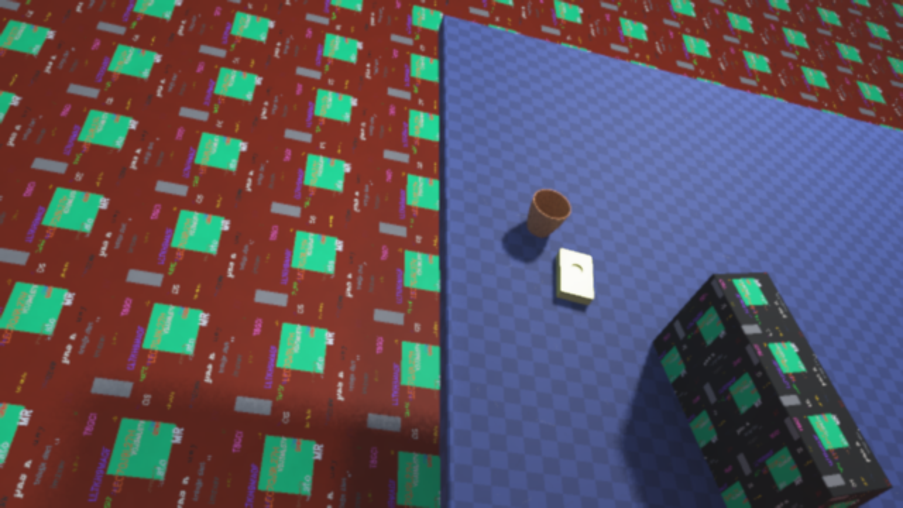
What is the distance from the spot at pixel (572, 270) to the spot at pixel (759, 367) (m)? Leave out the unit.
0.249
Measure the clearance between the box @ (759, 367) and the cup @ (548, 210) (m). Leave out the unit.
0.169
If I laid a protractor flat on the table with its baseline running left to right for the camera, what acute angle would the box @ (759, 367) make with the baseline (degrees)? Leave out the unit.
75
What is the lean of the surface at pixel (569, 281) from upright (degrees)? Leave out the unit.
89
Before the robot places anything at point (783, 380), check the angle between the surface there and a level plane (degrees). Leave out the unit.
0
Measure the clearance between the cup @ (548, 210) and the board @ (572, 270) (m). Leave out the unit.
0.024
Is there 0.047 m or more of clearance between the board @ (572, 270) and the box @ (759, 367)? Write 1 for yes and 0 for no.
1
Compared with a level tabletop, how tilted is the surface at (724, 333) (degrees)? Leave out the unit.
90
